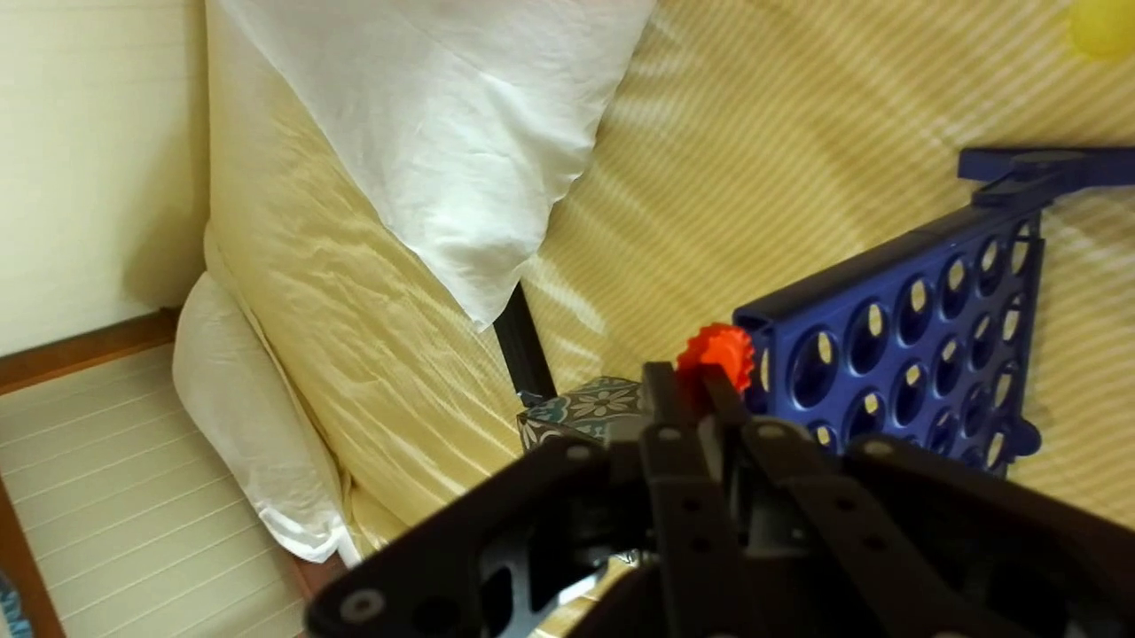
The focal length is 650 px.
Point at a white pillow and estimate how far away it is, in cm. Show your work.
Pixel: (230, 386)
Opposite edges: (182, 310), (333, 552)
Size in pixels = √((333 - 182)² + (552 - 310)²) = 285 px
Real size ≈ 63.9 cm
Depth = focal length · real size / size in pixels = 650 · 63.9 / 285 = 145.7 cm
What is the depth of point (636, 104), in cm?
49.0
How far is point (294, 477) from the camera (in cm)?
136.8
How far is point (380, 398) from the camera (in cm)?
109.9
